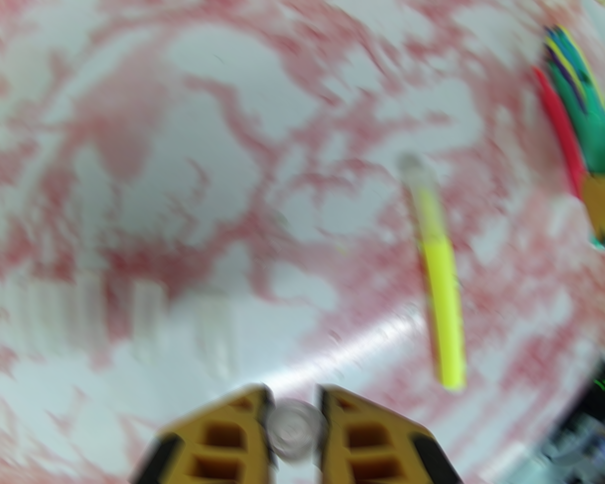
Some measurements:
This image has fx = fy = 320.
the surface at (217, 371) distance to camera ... 14 centimeters.
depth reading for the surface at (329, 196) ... 14 centimeters.
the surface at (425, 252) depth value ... 15 centimeters.
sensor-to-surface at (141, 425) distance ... 14 centimeters.
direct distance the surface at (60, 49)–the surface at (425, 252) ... 22 centimeters.
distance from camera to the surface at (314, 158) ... 14 centimeters.
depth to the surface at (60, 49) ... 11 centimeters.
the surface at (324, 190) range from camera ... 14 centimeters.
